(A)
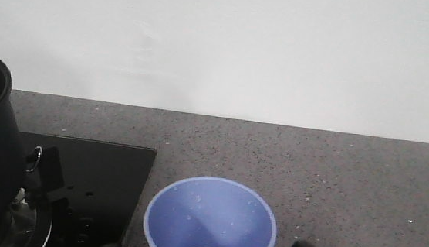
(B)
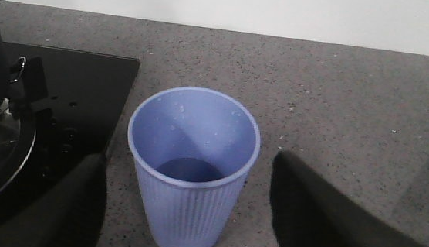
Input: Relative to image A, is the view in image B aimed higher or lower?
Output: Lower.
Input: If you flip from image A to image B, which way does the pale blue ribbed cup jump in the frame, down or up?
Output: Up.
